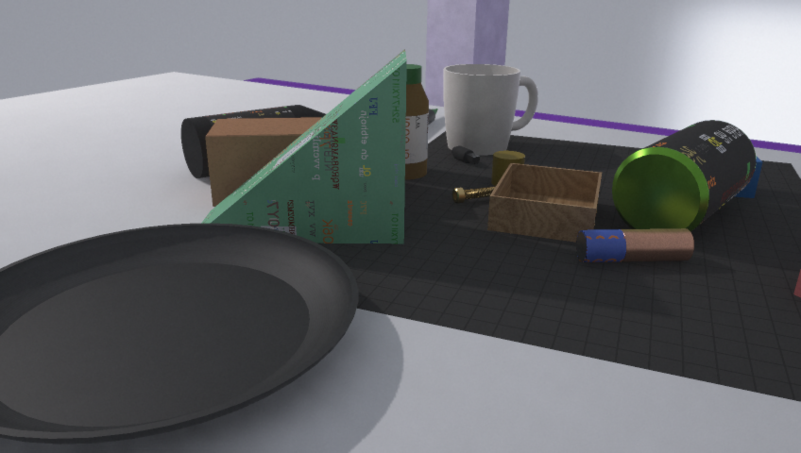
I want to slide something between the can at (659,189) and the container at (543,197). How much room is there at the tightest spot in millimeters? 9
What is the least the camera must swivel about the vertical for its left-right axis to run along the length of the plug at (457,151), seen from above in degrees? 61
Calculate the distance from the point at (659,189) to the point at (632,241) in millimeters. 54
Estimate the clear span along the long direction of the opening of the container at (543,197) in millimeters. 83
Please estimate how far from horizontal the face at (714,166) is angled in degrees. 52
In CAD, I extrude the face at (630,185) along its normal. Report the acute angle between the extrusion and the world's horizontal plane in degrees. 0
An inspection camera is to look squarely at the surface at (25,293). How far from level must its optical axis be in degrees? 62
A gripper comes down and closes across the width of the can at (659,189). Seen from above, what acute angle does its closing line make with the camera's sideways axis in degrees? 41
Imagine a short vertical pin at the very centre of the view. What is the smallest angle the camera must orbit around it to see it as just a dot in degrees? 68
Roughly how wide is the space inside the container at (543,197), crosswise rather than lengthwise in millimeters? 69
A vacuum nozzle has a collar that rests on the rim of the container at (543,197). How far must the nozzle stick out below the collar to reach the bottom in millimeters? 24
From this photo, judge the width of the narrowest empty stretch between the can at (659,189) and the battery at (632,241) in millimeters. 8
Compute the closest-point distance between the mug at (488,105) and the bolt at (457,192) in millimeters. 123
